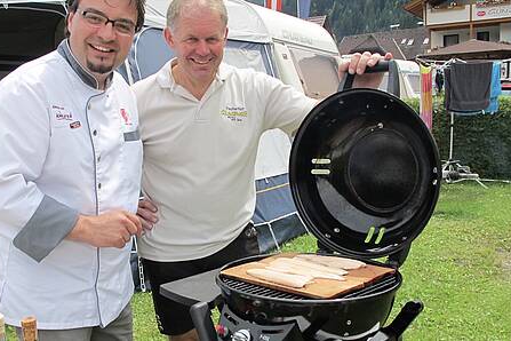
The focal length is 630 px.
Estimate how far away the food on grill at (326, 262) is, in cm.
185.0
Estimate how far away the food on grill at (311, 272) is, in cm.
173.4
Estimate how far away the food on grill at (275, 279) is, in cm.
165.8
